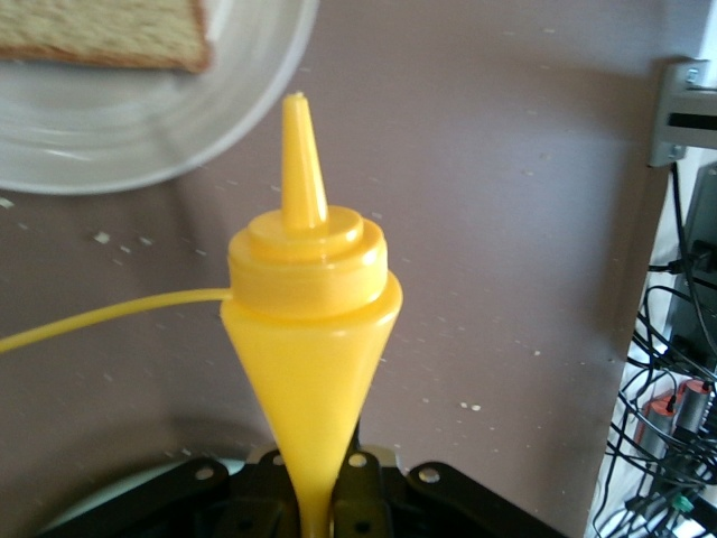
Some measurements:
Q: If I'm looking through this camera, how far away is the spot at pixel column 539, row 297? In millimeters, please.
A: approx. 380 millimeters
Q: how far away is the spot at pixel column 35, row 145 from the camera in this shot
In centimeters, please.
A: approx. 17.3 centimeters
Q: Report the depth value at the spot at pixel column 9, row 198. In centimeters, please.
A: approx. 18.7 centimeters
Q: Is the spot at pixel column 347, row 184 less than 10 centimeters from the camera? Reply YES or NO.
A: NO
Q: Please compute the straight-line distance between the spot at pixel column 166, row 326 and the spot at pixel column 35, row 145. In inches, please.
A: approx. 4.2 inches
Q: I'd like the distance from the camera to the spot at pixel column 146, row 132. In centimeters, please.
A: approx. 19.0 centimeters
